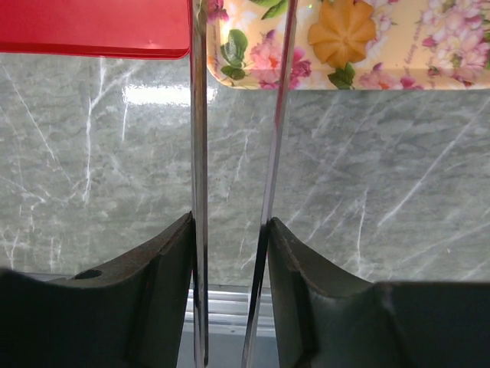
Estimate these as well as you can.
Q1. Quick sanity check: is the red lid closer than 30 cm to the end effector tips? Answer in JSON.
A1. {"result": true}

